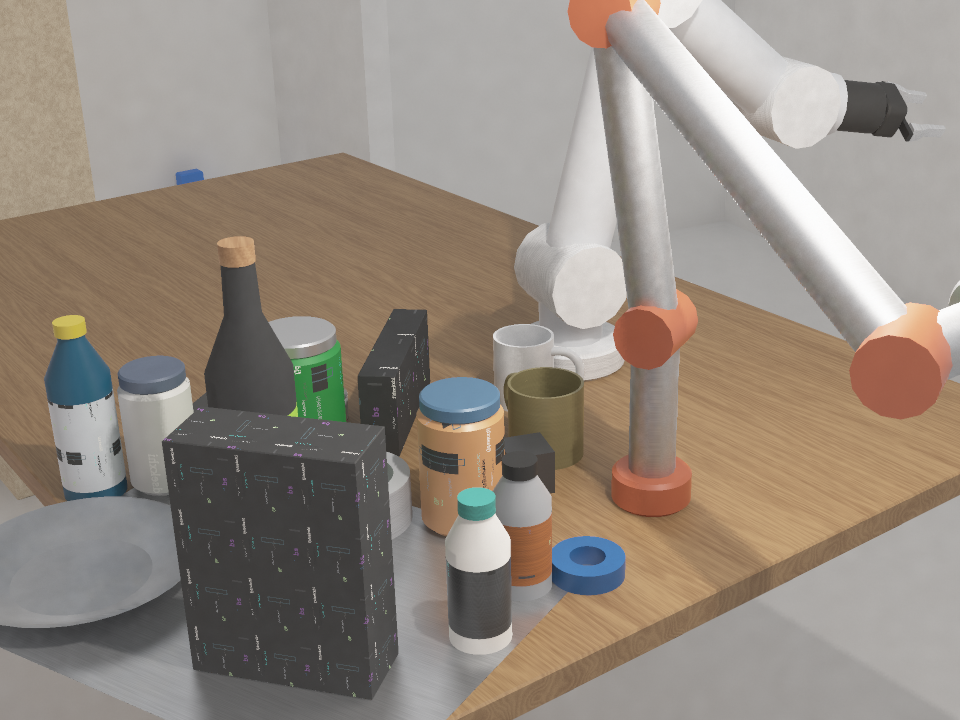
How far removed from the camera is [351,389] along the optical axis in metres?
1.53

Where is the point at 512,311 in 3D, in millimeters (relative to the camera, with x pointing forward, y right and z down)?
(1747, 43, -65)

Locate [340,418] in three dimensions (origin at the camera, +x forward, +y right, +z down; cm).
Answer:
(133.9, -14.2, 6.0)

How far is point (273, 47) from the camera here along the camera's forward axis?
401.1cm

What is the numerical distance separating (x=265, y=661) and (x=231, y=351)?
25.6cm

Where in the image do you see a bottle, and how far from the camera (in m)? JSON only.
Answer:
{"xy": [478, 576], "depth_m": 1.027}

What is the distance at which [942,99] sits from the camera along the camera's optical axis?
3932 millimetres

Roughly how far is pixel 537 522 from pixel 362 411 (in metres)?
0.32

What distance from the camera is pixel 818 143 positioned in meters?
4.47

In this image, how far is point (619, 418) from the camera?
144.4 centimetres

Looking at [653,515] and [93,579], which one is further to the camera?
[653,515]

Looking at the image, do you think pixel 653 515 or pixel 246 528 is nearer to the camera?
pixel 246 528

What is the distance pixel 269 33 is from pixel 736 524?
10.274 feet

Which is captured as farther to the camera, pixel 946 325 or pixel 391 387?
pixel 391 387

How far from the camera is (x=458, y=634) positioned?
1.06 m

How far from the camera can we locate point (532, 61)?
444.3 centimetres

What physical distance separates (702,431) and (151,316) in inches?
30.69

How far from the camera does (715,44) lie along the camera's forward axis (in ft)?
4.86
